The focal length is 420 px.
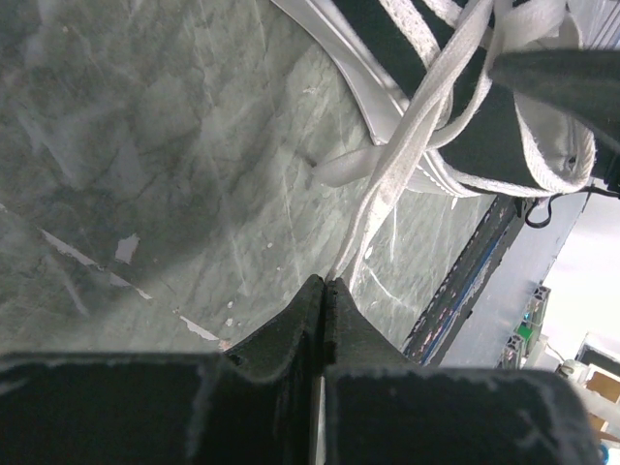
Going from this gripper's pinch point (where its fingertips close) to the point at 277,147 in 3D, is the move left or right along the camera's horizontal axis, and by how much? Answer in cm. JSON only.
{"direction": "left", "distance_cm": 1.8}

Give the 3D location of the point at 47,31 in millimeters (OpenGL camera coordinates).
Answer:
(-58, 45, -98)

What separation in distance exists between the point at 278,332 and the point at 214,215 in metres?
0.068

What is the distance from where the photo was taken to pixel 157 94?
0.120 metres

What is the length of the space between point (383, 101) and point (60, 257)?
0.124 metres

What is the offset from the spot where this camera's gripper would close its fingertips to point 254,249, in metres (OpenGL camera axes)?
(-0.029, 0.012, -0.022)

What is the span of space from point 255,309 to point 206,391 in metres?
0.154

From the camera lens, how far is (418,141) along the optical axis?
12.4cm

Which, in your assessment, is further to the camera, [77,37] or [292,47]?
[292,47]

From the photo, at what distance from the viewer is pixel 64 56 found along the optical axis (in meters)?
0.102

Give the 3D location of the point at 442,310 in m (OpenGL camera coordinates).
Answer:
(0.123, -0.072, -0.379)

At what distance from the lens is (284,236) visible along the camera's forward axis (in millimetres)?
182

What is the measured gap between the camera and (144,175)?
4.97 inches

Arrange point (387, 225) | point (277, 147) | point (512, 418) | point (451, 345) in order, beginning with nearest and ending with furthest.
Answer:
point (512, 418), point (277, 147), point (387, 225), point (451, 345)

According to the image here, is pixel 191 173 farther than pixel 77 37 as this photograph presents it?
Yes

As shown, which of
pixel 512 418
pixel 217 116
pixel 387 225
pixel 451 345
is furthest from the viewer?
pixel 451 345

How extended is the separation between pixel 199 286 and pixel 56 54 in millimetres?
85

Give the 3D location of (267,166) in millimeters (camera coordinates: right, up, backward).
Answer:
(-16, 25, -160)

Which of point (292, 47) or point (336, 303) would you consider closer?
point (336, 303)

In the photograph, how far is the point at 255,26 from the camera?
5.26 inches

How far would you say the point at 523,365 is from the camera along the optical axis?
0.857 m

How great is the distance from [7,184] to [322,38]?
0.344 feet

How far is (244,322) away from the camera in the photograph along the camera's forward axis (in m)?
0.184

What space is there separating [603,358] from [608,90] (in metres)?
2.677

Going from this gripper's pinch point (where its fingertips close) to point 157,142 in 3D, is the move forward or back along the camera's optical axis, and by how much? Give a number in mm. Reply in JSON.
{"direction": "back", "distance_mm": 24}

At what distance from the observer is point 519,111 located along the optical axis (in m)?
0.137

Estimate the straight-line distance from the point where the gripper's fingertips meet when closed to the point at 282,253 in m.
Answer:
0.042
